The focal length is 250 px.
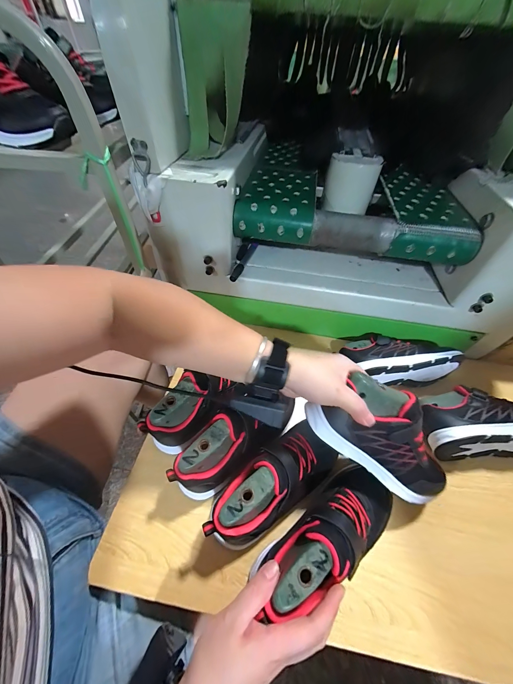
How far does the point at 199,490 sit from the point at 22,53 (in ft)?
2.122

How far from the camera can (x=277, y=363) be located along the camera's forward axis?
0.285 metres

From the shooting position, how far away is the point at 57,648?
0.837 feet

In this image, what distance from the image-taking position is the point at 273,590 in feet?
0.833

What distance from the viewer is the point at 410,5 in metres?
0.308

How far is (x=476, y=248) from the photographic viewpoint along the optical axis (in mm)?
420

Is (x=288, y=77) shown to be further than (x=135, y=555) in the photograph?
Yes

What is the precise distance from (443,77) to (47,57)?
1.544 m

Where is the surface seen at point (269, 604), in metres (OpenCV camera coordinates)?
(0.013, 0.264, 0.252)

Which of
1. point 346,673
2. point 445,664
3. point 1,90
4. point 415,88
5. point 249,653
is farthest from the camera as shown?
point 415,88

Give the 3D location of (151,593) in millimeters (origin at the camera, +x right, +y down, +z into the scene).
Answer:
(-129, 309, 308)

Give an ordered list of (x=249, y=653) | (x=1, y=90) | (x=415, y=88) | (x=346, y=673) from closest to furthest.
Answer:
(x=249, y=653), (x=1, y=90), (x=346, y=673), (x=415, y=88)

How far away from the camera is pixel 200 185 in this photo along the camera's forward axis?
38.0cm

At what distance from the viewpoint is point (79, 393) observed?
42.3cm

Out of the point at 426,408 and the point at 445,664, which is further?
the point at 426,408

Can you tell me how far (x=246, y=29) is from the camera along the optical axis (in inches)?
13.57

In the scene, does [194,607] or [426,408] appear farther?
[426,408]

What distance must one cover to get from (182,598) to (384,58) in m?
1.761

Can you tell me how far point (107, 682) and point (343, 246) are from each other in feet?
2.195

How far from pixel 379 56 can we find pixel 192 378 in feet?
4.963

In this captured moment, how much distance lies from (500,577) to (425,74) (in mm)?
1674

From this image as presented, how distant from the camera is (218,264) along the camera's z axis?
47.4 centimetres

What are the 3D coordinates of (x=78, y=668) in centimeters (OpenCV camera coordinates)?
(-20.0, 36.6, 28.2)
